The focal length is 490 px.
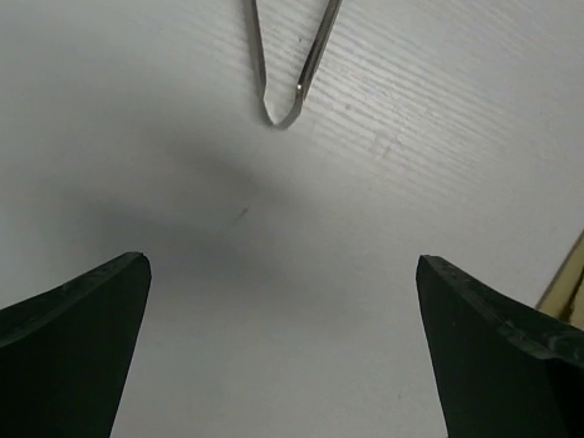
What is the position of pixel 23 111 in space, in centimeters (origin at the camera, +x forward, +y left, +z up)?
(24.9, 13.6, 5.5)

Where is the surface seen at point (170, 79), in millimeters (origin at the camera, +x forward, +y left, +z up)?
(251, 62, 71)

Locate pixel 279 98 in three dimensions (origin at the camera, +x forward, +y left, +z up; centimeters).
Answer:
(25.7, 0.6, 6.3)

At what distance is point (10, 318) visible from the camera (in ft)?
0.31

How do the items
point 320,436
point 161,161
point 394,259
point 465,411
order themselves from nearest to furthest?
point 465,411
point 161,161
point 394,259
point 320,436

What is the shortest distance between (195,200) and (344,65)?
106 millimetres

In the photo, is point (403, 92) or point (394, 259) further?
point (394, 259)

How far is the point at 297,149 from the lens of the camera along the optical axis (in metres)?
0.26

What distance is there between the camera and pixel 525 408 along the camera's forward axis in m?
0.08

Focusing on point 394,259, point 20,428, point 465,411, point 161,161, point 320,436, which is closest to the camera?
point 20,428

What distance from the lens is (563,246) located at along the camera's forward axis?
28.7cm

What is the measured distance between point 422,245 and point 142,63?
7.08 inches

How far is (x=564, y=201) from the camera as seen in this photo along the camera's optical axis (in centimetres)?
28.1

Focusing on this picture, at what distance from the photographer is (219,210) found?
26.8 cm

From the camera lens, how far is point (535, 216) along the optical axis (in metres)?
0.28

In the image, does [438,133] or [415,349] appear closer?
[438,133]

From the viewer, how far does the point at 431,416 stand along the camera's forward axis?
306 mm

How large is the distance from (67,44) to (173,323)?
15.7cm

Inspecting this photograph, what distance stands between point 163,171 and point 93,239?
5.4 cm

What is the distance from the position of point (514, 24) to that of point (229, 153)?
0.17m

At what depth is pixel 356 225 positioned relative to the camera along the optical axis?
0.902 feet

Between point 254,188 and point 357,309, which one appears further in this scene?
point 357,309

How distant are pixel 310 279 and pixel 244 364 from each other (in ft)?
0.21
